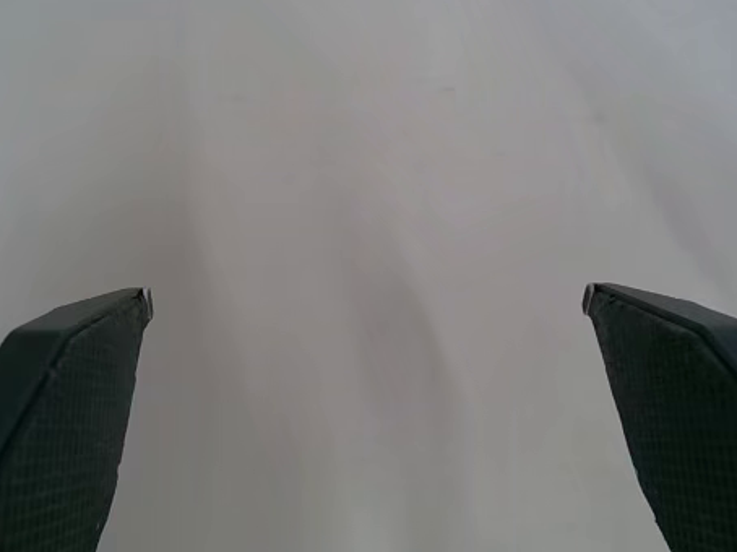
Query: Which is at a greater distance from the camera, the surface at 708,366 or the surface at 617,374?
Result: The surface at 617,374 is the more distant one.
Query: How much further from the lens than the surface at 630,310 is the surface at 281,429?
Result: 5.7 cm farther.
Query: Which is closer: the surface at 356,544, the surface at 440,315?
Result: That's the surface at 356,544.
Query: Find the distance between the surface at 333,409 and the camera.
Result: Around 15.3 cm.
